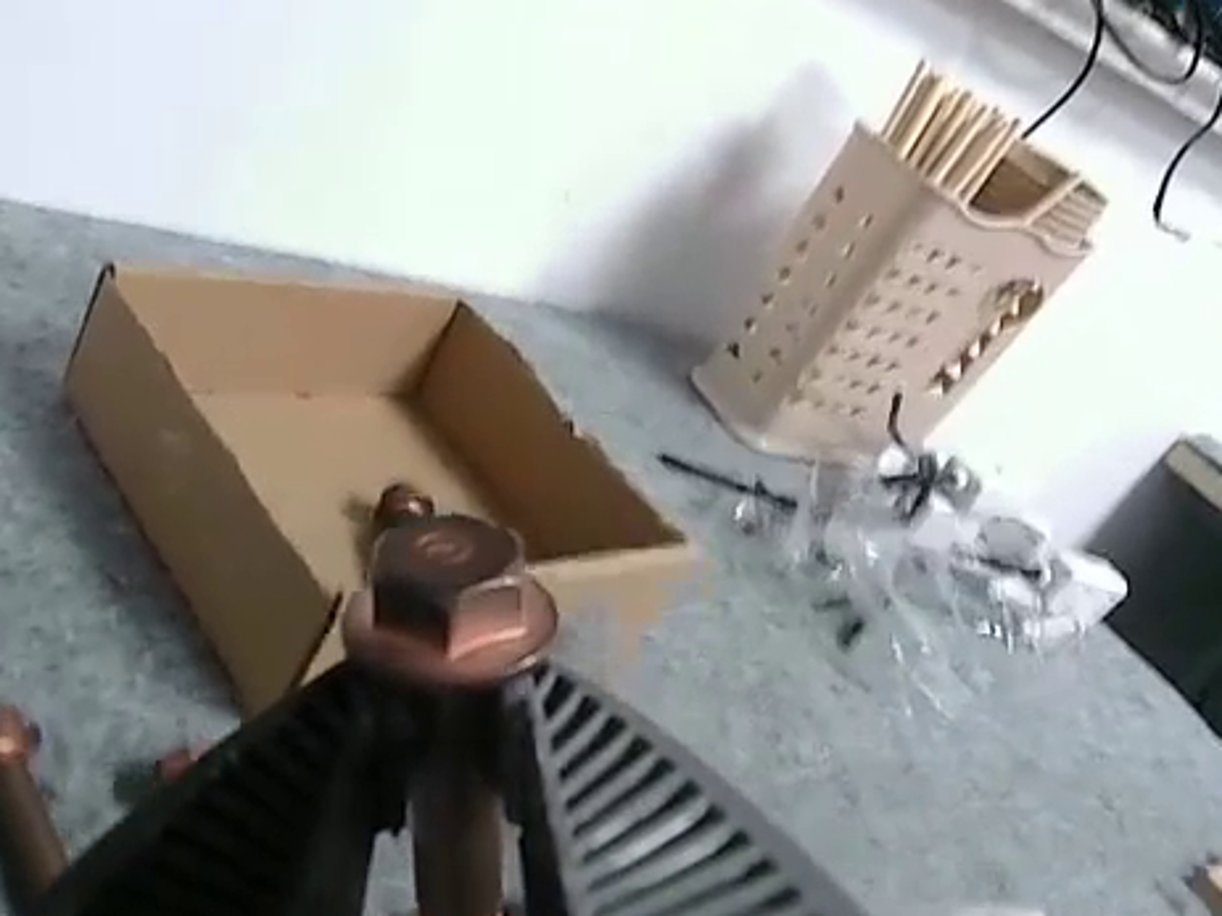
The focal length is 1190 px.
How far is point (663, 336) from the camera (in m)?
0.71
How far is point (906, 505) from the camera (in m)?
0.58
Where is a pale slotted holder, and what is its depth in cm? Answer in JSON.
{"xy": [896, 281], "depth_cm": 58.3}
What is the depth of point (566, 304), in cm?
65.6
